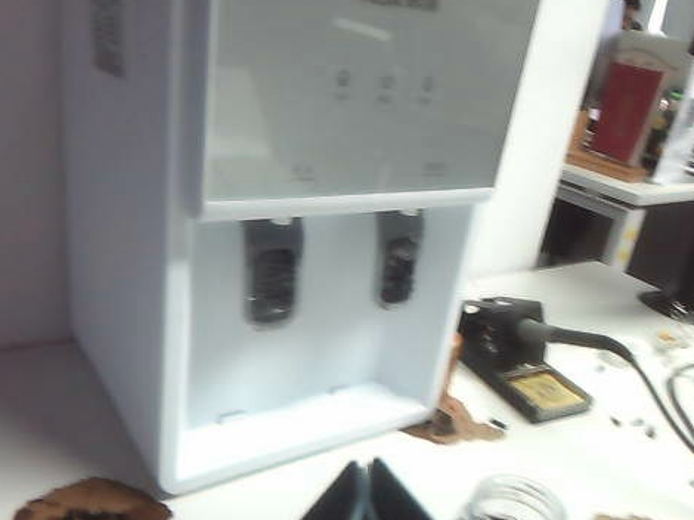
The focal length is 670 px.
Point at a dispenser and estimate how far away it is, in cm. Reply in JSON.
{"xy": [322, 93], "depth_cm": 36.3}
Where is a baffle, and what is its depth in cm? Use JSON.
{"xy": [272, 269], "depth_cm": 41.3}
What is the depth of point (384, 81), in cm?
38.2
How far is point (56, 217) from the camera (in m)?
0.558
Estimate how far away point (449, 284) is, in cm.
51.2
